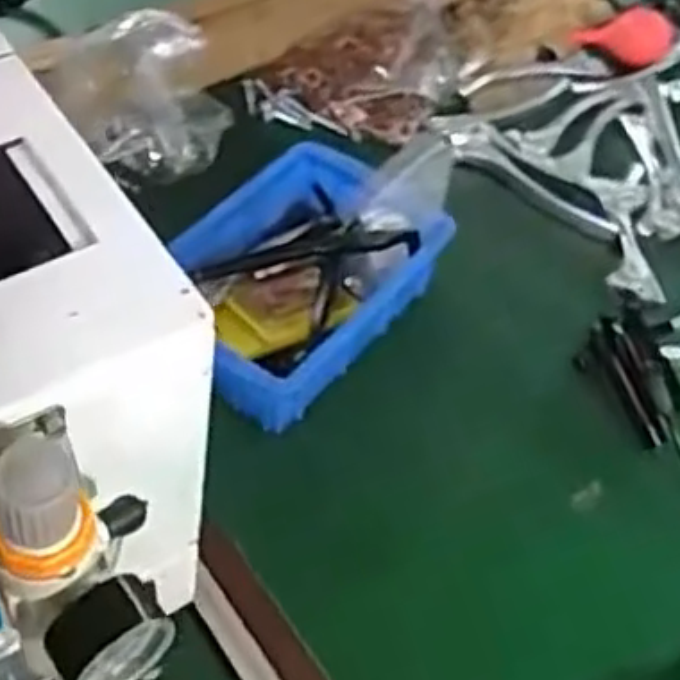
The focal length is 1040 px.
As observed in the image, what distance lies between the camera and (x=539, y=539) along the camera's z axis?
2.173 feet

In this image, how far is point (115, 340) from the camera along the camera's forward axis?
37.8 centimetres

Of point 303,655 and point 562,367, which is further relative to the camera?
point 562,367

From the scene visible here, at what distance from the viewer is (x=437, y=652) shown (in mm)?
655

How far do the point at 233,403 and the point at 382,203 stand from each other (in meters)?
0.180

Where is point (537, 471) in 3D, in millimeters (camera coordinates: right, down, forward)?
(120, 79, 674)

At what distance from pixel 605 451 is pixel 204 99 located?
0.403 metres

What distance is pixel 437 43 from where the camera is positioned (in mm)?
883

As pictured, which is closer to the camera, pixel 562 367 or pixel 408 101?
pixel 562 367

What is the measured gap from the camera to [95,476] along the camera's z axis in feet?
1.366

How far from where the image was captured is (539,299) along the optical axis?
29.16 inches

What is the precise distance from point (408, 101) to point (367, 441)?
1.008 ft

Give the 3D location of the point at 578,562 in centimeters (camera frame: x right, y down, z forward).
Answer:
(13.8, 13.0, 65.5)

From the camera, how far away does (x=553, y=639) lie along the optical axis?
0.645m

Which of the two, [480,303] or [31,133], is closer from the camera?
[31,133]

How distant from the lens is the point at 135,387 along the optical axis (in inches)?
15.23

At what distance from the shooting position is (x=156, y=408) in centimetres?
41.0

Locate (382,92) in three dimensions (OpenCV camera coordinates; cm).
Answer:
(3.4, -20.1, 83.9)

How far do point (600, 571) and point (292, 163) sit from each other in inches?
13.04

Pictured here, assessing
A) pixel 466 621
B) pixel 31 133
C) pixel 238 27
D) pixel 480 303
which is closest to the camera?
pixel 31 133

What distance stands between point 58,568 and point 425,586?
1.180ft

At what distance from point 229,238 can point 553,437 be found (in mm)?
245

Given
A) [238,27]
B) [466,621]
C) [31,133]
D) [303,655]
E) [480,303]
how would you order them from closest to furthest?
[31,133], [303,655], [466,621], [480,303], [238,27]
